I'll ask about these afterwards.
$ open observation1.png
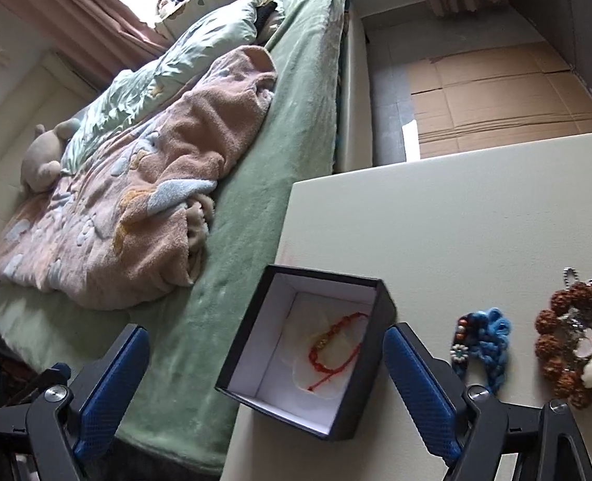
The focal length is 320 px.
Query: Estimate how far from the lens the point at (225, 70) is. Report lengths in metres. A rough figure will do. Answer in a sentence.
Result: The camera is 0.59 m from the point at (225, 70).
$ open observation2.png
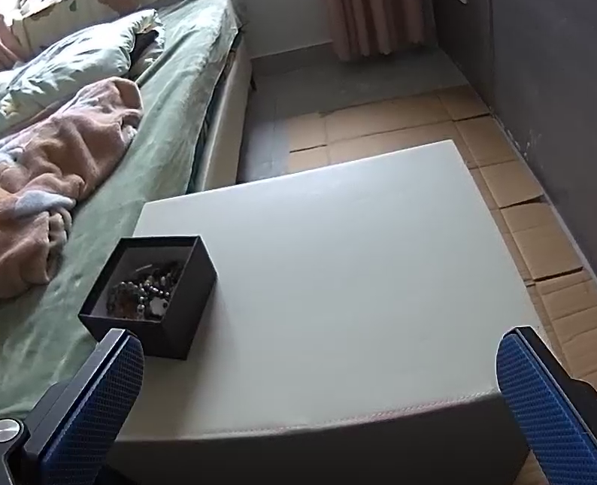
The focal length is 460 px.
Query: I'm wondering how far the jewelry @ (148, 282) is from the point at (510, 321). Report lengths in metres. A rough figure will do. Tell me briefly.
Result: Around 0.36 m.
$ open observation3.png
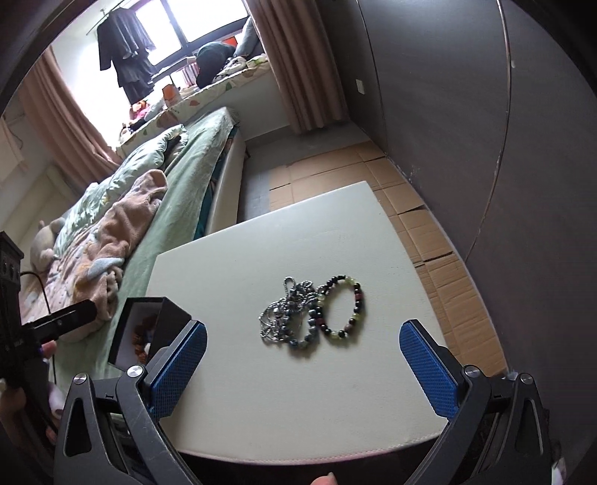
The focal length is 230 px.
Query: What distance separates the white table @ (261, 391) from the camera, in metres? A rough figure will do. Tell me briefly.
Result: 0.21 m from the camera.
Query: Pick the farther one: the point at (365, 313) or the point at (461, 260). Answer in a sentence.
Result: It's the point at (461, 260).
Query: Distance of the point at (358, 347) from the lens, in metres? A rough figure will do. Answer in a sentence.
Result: The point at (358, 347) sits about 0.21 m away.
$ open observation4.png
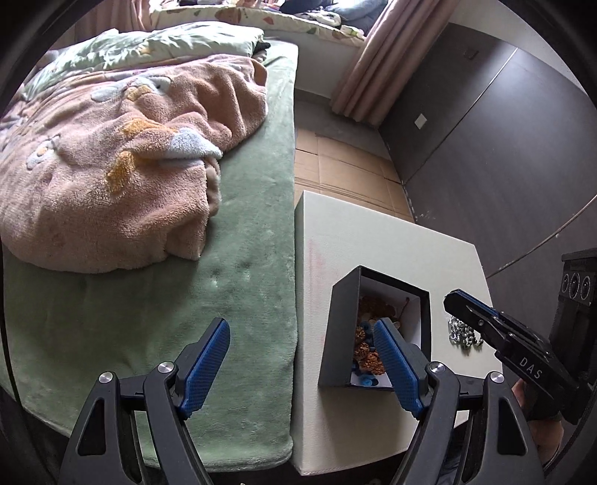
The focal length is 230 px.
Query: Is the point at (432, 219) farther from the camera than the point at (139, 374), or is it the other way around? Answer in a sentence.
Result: The point at (432, 219) sits farther back.
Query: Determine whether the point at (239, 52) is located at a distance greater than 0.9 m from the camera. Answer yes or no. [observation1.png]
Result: No.
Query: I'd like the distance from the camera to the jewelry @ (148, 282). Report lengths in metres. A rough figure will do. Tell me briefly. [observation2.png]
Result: Maybe 0.47 m.
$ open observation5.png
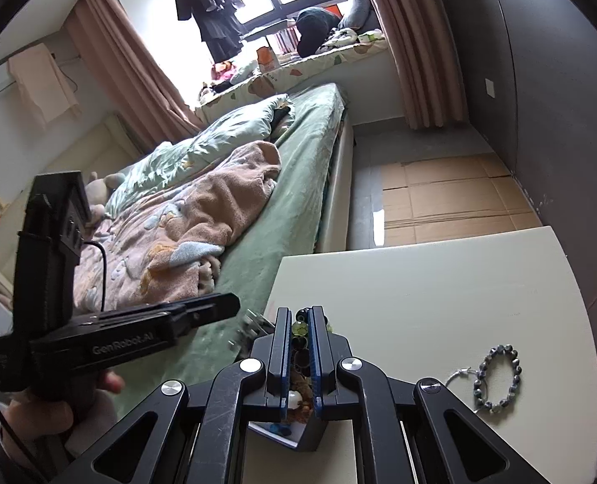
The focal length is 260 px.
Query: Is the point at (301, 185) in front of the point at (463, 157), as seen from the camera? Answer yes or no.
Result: Yes.
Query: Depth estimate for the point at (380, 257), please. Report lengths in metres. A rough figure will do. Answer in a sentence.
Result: It's roughly 0.34 m from the lens.
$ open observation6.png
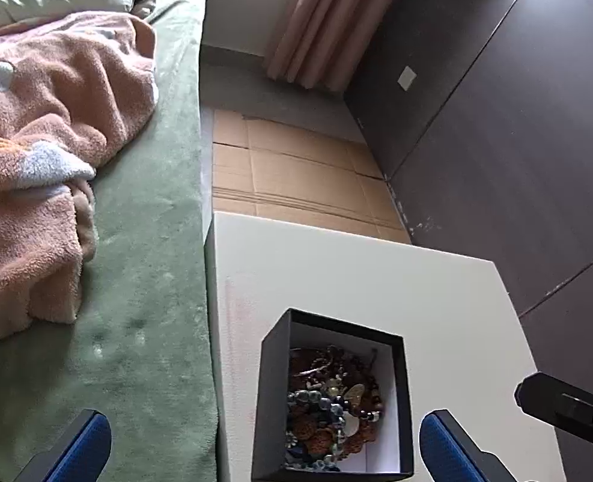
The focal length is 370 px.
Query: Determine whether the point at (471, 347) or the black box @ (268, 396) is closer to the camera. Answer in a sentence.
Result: I'd say the black box @ (268, 396).
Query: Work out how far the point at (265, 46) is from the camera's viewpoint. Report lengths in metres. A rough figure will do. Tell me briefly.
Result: Around 1.62 m.
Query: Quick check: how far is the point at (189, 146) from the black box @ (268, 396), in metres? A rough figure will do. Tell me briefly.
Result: Around 0.33 m, point to point.
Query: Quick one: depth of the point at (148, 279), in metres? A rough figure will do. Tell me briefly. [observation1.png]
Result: 0.38 m, roughly.
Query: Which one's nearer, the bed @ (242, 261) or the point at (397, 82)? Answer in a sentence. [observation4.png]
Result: The bed @ (242, 261) is in front.
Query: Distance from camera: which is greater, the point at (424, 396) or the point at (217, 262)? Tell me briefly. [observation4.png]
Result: The point at (217, 262), I'd say.
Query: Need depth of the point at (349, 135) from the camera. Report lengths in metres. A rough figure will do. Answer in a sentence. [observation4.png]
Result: It's roughly 1.36 m from the lens.
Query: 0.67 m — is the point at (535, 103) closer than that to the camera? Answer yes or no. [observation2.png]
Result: No.
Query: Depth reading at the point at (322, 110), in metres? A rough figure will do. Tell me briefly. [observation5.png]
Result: 0.99 m.
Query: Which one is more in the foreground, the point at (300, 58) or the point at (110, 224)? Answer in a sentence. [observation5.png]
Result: The point at (110, 224) is the nearer one.
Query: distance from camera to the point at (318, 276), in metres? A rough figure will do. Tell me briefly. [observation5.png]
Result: About 0.37 m from the camera.
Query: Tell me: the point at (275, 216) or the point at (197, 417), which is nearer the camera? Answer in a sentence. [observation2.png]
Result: That's the point at (197, 417).
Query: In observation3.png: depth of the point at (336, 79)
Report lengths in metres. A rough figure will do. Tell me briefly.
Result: Maybe 1.26 m.
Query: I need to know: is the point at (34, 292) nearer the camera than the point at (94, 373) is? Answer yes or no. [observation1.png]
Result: No.
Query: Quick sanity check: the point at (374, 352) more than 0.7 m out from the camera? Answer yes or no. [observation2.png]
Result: No.
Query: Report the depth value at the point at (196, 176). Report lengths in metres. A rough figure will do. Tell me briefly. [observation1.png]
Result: Roughly 0.46 m.
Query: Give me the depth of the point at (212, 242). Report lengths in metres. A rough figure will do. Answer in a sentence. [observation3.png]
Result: The depth is 0.39 m.
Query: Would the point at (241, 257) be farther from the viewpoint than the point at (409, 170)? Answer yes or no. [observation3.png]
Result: No.
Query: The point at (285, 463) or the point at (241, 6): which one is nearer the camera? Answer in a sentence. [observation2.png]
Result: It's the point at (285, 463).
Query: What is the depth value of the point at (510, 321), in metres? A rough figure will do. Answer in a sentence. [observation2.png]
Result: The point at (510, 321) sits about 0.37 m away.
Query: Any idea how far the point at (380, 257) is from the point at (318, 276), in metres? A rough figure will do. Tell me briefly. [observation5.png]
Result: 0.09 m
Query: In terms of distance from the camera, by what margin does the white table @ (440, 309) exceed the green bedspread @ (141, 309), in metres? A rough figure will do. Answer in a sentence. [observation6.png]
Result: It's 0.15 m farther away.
